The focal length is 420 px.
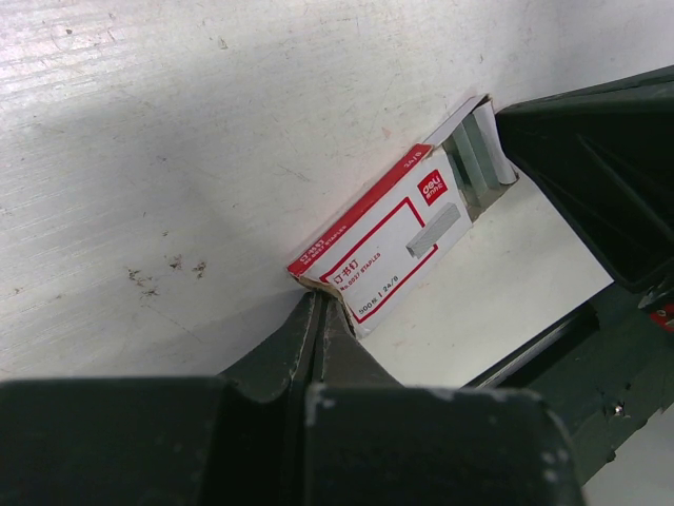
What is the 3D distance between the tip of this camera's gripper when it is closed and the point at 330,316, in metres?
0.03

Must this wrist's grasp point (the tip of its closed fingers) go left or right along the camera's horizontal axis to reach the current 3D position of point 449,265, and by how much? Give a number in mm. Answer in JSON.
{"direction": "right", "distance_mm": 55}

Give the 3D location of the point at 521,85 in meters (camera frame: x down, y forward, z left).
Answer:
(-0.072, 0.171, -0.078)

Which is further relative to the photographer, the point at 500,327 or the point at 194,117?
the point at 500,327

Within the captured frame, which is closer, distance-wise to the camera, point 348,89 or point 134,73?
point 134,73

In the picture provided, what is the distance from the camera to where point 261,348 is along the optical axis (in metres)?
0.10

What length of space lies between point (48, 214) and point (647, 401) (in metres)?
0.40

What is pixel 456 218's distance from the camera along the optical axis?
0.519 feet

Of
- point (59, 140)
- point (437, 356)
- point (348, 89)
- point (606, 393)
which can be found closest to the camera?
point (59, 140)

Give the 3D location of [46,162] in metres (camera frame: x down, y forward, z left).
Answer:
(-0.024, 0.103, 0.072)

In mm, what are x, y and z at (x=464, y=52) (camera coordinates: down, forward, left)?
(-77, 153, -49)

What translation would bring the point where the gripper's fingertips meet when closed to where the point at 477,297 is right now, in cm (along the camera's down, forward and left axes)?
(0.2, 4.5, -7.2)

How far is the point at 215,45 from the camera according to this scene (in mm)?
114

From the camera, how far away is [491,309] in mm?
202

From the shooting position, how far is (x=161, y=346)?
0.13m

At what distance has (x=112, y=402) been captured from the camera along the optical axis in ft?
0.11

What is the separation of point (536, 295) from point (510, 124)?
10.3 cm

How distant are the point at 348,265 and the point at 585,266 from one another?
16.4cm

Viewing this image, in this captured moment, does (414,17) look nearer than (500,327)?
Yes

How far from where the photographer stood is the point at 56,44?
0.10 m

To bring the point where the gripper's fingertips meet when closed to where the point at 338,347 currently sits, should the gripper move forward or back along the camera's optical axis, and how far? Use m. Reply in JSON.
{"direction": "back", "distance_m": 0.054}

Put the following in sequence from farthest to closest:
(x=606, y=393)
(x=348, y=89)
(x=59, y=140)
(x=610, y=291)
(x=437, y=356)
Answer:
1. (x=606, y=393)
2. (x=610, y=291)
3. (x=437, y=356)
4. (x=348, y=89)
5. (x=59, y=140)

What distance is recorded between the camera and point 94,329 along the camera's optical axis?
0.391 ft

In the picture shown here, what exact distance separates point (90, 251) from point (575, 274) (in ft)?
0.76

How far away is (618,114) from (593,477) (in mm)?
308

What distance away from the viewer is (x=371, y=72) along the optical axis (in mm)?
138

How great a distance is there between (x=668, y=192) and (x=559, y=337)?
14.9 cm
